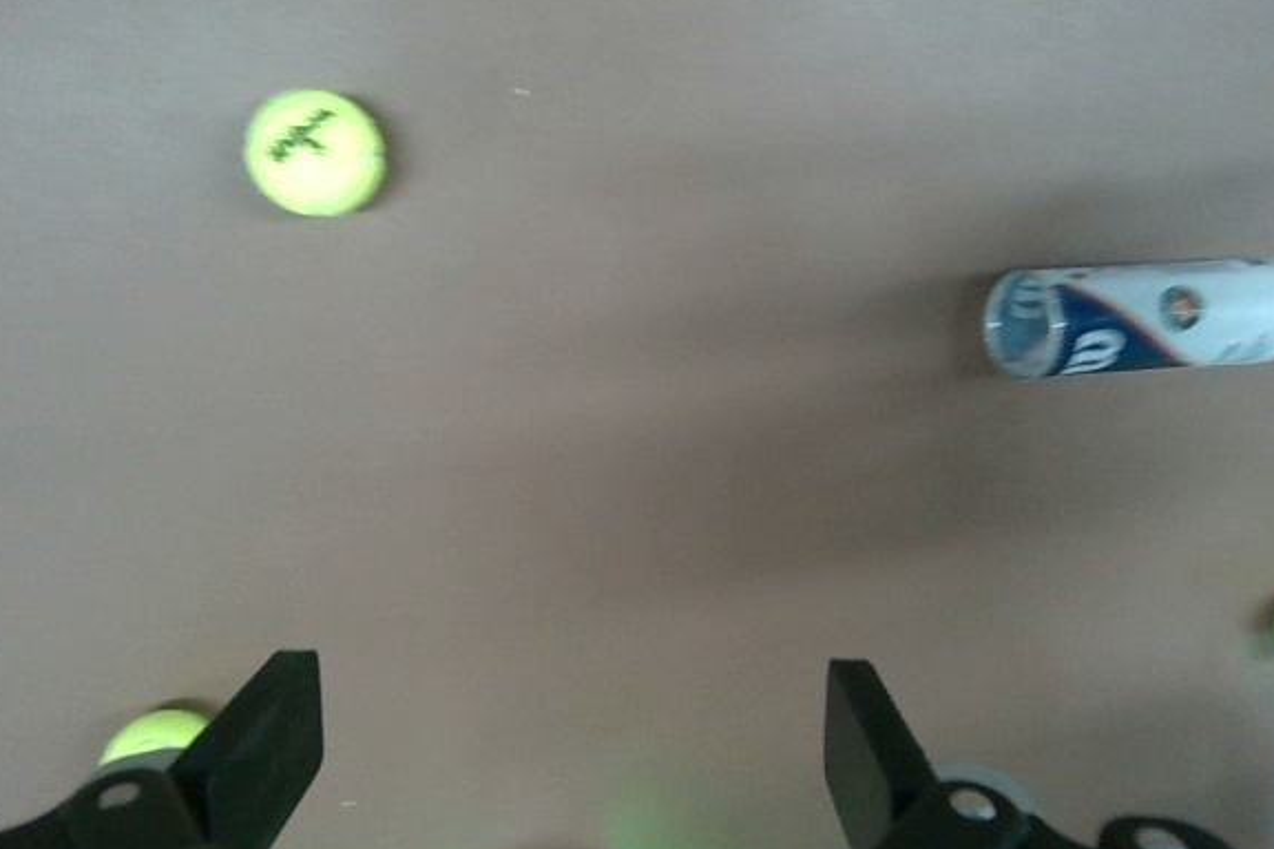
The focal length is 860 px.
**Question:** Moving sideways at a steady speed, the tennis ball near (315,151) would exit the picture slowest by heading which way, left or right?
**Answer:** right

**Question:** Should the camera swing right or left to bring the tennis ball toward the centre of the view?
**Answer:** left

